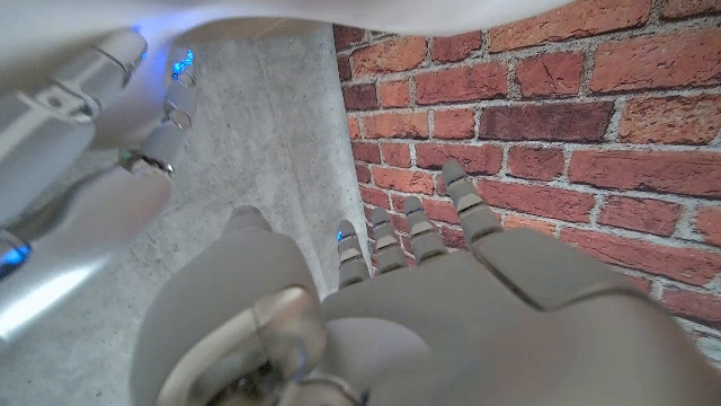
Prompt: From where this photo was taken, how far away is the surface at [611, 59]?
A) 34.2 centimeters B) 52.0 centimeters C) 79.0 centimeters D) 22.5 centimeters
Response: A) 34.2 centimeters

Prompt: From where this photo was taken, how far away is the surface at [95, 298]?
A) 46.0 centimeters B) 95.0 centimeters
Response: A) 46.0 centimeters

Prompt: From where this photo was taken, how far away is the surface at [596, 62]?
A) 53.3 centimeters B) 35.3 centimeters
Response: B) 35.3 centimeters

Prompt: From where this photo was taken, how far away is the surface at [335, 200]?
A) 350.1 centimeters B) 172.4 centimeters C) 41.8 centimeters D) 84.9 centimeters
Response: D) 84.9 centimeters

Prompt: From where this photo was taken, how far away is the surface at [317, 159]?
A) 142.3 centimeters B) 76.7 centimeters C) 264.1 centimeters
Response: B) 76.7 centimeters

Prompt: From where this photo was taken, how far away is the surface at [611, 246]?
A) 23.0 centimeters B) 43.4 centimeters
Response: B) 43.4 centimeters

